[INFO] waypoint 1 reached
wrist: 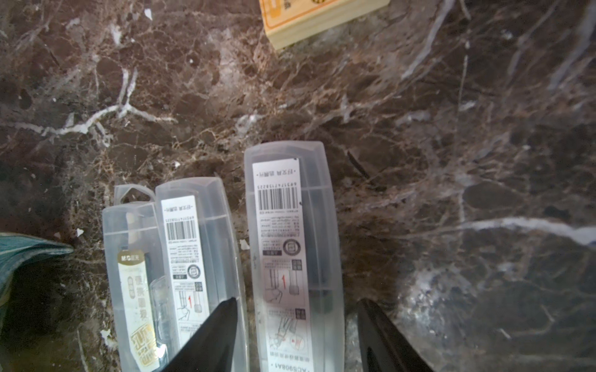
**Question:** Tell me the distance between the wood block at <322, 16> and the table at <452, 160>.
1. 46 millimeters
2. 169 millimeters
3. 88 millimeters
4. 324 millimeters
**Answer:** 3. 88 millimeters

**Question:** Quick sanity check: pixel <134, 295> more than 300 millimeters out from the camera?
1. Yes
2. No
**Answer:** 2. No

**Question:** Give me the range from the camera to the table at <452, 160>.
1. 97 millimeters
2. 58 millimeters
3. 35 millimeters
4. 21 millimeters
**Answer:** 1. 97 millimeters

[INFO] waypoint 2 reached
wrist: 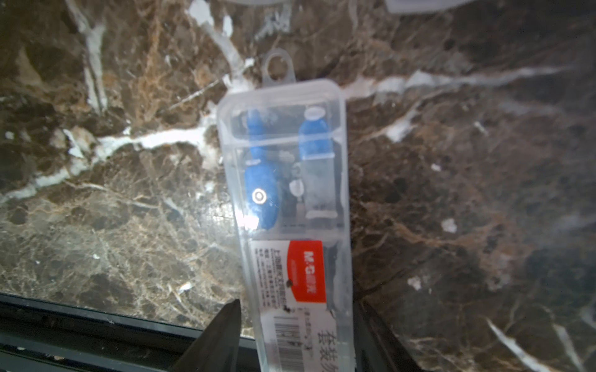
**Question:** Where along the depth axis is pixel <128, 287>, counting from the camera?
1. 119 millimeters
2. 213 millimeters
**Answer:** 1. 119 millimeters

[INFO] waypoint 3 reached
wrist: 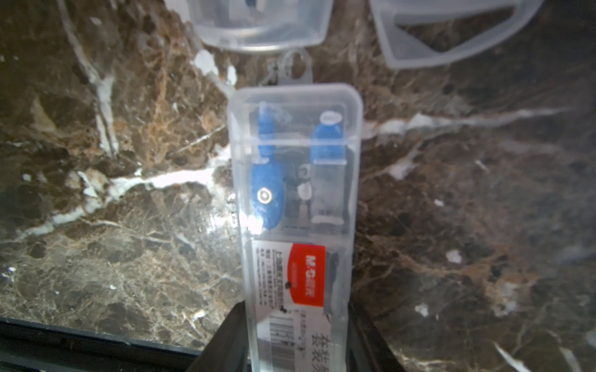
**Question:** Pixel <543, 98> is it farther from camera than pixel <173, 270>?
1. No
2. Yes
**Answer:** 1. No

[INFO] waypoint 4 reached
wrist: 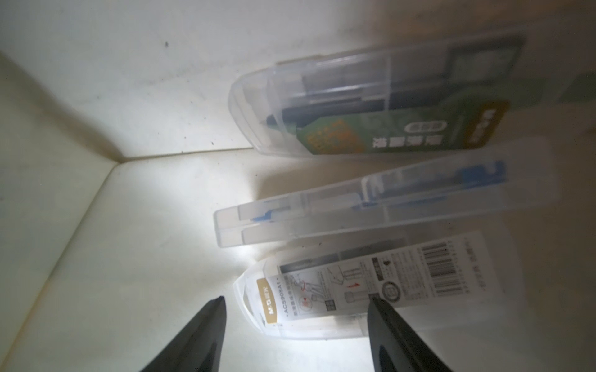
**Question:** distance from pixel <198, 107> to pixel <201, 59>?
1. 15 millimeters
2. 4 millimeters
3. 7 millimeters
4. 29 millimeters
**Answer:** 4. 29 millimeters

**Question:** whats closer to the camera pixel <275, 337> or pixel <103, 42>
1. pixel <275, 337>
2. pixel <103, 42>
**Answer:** 2. pixel <103, 42>

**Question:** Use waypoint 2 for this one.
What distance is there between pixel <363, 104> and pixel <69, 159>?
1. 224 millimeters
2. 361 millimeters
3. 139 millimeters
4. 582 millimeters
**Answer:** 3. 139 millimeters

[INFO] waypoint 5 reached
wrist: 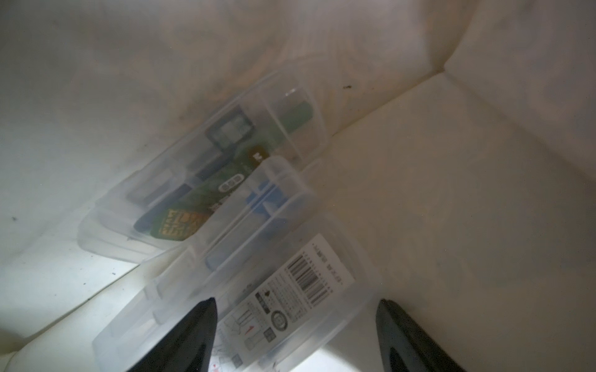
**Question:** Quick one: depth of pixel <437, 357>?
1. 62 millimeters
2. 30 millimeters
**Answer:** 1. 62 millimeters

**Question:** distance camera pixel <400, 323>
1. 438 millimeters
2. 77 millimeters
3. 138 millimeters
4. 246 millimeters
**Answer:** 2. 77 millimeters

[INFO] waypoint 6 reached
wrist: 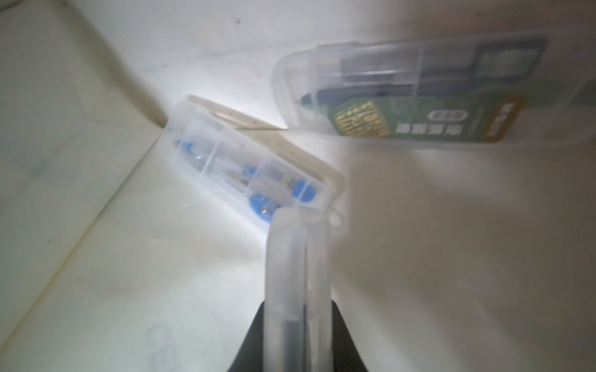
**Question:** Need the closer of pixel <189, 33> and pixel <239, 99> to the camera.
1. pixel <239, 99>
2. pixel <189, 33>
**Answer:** 2. pixel <189, 33>

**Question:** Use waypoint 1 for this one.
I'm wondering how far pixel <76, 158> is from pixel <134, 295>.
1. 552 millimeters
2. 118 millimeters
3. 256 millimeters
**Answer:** 2. 118 millimeters

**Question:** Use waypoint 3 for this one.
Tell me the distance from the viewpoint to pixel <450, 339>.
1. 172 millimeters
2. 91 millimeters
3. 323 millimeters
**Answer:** 2. 91 millimeters

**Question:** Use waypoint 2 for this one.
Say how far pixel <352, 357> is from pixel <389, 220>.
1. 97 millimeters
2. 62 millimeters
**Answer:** 2. 62 millimeters

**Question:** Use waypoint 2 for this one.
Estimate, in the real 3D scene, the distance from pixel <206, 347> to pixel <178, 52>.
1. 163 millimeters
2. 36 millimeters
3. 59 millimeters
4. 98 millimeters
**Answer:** 4. 98 millimeters

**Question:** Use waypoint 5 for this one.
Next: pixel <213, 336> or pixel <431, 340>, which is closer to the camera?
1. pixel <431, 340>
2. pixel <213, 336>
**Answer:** 1. pixel <431, 340>

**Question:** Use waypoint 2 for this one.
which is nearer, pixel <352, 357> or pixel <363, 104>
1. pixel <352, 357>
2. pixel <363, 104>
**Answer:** 2. pixel <363, 104>

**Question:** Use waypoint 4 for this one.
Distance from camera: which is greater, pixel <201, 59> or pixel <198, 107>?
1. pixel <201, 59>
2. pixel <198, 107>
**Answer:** 2. pixel <198, 107>

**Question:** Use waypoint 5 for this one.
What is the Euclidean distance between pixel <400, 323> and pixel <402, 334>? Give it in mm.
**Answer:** 5 millimeters

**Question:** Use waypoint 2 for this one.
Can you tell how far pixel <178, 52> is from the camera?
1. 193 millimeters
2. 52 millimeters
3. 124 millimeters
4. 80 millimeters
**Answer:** 4. 80 millimeters

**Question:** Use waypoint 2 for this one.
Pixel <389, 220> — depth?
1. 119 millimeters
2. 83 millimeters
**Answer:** 2. 83 millimeters

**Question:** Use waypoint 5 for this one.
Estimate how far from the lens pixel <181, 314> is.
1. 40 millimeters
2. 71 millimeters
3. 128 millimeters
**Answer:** 3. 128 millimeters

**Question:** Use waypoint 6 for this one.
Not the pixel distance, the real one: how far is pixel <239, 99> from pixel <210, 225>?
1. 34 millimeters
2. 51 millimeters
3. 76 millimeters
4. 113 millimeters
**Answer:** 3. 76 millimeters

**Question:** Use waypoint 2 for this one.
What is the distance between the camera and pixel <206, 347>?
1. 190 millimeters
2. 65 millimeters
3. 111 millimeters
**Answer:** 2. 65 millimeters

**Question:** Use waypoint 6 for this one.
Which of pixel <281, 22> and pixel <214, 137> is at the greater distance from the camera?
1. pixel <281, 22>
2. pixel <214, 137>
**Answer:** 2. pixel <214, 137>

